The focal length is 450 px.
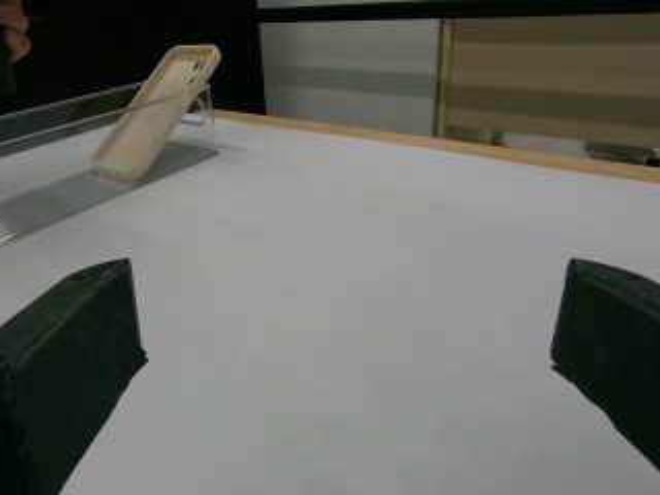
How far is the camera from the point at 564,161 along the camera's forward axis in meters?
0.466

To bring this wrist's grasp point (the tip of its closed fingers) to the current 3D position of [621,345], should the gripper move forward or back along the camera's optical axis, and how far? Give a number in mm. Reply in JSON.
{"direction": "back", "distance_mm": 31}

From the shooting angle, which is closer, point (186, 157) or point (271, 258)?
point (271, 258)

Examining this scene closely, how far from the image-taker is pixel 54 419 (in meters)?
0.062

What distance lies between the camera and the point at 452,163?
0.424 m

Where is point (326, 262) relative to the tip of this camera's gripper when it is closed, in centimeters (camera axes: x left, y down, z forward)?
(0.5, 0.3, 17.6)

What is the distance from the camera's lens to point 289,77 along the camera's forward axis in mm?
1760

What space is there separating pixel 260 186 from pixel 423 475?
11.37 inches

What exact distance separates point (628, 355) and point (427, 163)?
0.362m

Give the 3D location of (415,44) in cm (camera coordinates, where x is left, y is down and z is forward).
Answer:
(-27.0, -64.7, 144.0)

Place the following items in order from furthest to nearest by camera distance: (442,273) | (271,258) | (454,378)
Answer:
(271,258) > (442,273) > (454,378)

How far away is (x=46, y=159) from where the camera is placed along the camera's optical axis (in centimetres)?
34.1

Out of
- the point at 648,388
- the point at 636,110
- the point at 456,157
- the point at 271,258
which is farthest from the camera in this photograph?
the point at 636,110

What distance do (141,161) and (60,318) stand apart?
381 mm

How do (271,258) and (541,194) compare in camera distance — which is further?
(541,194)

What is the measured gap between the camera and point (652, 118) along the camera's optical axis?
122.8 centimetres

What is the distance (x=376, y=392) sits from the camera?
0.653ft

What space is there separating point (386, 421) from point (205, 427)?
7.6 centimetres

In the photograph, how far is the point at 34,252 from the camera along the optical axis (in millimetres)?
317

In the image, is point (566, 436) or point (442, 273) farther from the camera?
point (442, 273)

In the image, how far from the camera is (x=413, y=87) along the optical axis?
59.45 inches

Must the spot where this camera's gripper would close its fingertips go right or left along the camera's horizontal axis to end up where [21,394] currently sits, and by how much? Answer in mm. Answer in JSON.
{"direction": "left", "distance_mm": 42}

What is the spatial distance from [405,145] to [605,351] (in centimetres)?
40.7

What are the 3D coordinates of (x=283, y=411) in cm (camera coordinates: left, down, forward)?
(2.0, 7.1, 19.2)

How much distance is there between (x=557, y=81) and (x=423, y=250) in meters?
1.255

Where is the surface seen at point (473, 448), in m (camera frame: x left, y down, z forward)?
(-0.055, 0.077, 0.174)

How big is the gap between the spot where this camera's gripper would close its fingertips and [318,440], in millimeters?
98
